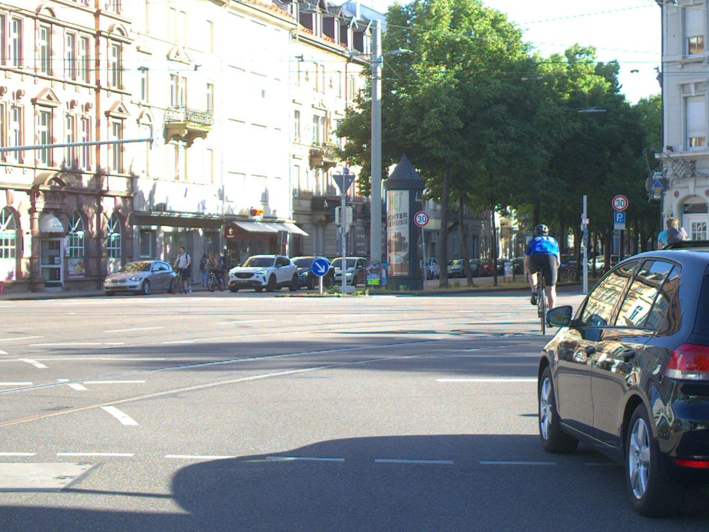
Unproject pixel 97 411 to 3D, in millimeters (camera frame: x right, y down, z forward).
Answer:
(-2183, 1225, 13901)

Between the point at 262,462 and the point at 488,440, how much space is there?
6.96 ft

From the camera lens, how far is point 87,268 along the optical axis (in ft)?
236

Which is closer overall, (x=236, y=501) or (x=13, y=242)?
(x=236, y=501)

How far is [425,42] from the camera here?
69560 millimetres

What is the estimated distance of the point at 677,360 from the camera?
8431 millimetres

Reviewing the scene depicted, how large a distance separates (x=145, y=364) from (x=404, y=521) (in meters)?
10.5

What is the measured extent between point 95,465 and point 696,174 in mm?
50655

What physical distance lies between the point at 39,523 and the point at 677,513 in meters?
3.26

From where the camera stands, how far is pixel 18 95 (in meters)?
65.5

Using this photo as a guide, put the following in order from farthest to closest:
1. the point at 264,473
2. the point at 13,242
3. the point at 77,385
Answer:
the point at 13,242 → the point at 77,385 → the point at 264,473

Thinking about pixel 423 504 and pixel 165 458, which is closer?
pixel 423 504

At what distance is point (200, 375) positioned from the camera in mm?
17391

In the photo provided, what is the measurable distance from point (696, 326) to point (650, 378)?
578mm

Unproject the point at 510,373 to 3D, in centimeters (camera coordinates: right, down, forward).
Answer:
(172, 118, 1801)

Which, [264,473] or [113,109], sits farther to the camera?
[113,109]

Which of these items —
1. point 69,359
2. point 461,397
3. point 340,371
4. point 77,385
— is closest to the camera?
point 461,397

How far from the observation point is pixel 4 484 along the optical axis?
377 inches

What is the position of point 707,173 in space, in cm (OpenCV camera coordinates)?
(1271, -330, 5864)

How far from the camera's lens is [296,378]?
16.9m

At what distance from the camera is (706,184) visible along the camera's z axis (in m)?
58.4

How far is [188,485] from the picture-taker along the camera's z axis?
32.2 ft

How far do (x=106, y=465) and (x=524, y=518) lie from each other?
303 cm
